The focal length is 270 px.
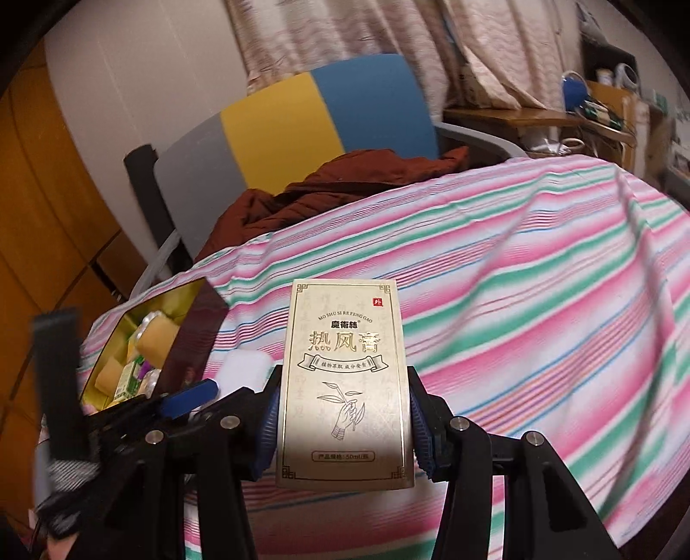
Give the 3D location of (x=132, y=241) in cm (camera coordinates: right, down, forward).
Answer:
(-123.8, -35.1, 116.2)

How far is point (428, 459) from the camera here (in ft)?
0.225

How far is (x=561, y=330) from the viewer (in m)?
0.166

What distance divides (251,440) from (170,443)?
29mm

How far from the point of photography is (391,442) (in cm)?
8.6

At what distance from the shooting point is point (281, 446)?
86 millimetres

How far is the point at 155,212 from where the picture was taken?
0.943m

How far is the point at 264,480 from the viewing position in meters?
0.160

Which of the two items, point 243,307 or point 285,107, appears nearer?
point 243,307

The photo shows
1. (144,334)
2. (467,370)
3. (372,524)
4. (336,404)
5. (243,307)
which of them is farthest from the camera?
(243,307)

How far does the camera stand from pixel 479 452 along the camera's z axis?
0.060 m

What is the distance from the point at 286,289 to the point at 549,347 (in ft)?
0.937

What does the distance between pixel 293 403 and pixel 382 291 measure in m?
0.064

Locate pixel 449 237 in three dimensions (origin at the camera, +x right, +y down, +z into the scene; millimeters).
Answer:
(129, -79, 300)

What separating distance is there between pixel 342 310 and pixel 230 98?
1265mm

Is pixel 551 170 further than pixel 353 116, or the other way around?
pixel 353 116

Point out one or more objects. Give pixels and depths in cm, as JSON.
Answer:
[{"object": "box", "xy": [173, 310], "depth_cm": 35.9}]

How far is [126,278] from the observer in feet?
3.404
